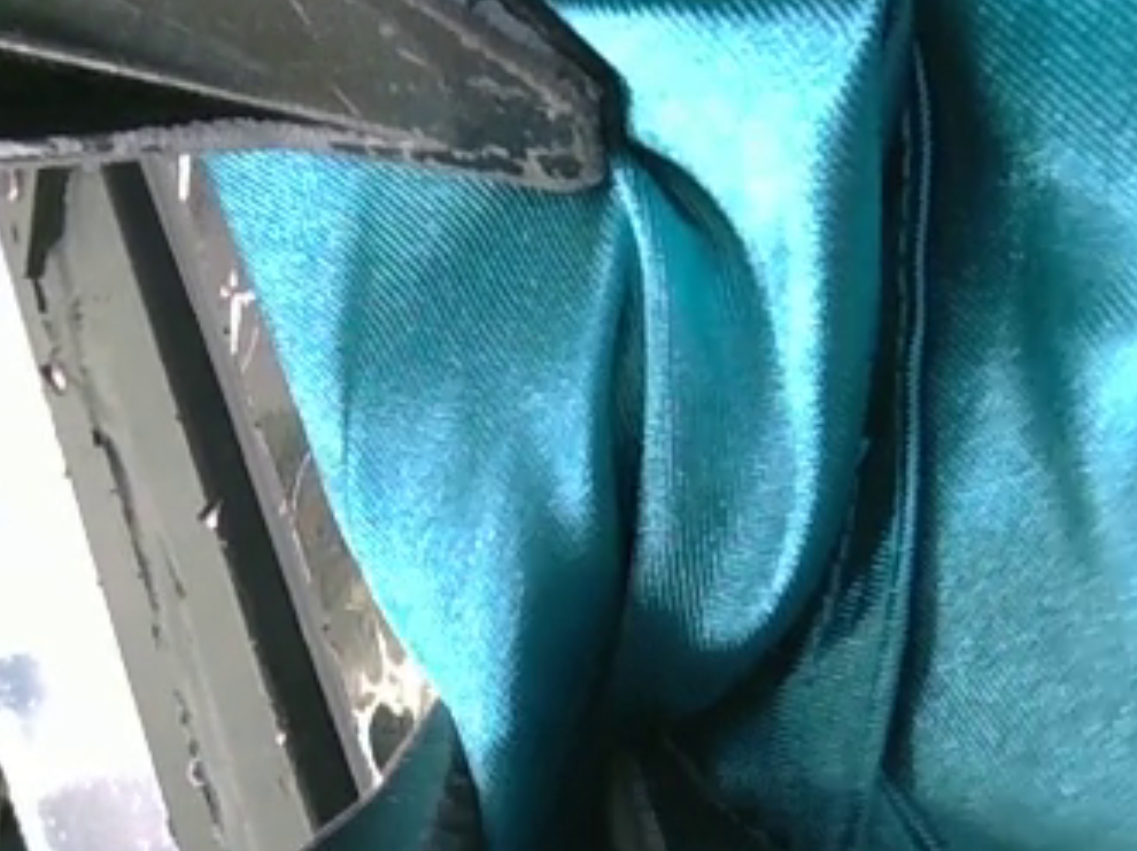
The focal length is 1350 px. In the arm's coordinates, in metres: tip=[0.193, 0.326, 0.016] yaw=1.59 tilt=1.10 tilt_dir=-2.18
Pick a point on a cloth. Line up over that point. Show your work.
Cloth: pixel (1069, 415)
Going straight down, the gripper lands at: (579, 709)
Error right in the image ≈ 0.056 m
Error up in the image ≈ 0.043 m
Image right, in the arm's axes = (cos(yaw), sin(yaw)) = (cos(1.59), sin(1.59)) = (-0.019, 1.000)
Image up, in the arm's axes = (-sin(yaw), cos(yaw)) = (-1.000, -0.019)
Move = error right × image right + error up × image up = 0.056 × (-0.019, 1.000) + 0.043 × (-1.000, -0.019) = (-0.044, 0.055) m
Goal = tip + move = (0.193, 0.326) + (-0.044, 0.055) = (0.149, 0.381) m
Length of the move = √((-0.044)² + 0.055²) = 0.070 m
Lined up before the move (within 0.02 m)? 0.070 ≥ 0.02, so no
